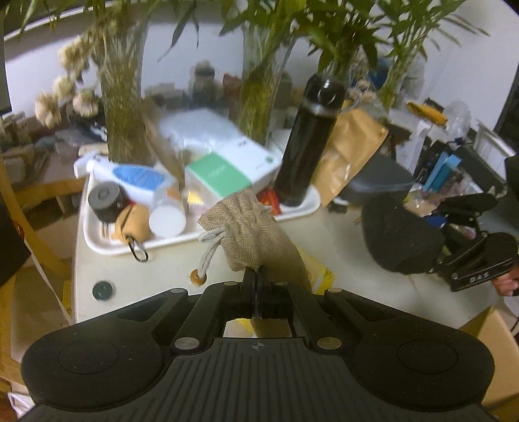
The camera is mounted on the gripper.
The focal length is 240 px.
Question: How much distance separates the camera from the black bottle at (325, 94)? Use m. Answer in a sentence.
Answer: Seen from the camera, the black bottle at (325, 94) lies at a depth of 0.303 meters.

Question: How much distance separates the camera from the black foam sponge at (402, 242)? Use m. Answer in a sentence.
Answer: Seen from the camera, the black foam sponge at (402, 242) lies at a depth of 0.217 meters.

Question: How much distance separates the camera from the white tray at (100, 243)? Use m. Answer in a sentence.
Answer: Seen from the camera, the white tray at (100, 243) lies at a depth of 0.302 meters.

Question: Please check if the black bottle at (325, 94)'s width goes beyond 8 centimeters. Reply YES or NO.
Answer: NO

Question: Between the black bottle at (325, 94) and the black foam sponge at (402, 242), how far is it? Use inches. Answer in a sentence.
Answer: The black bottle at (325, 94) lies at a distance from the black foam sponge at (402, 242) of about 8.9 inches.

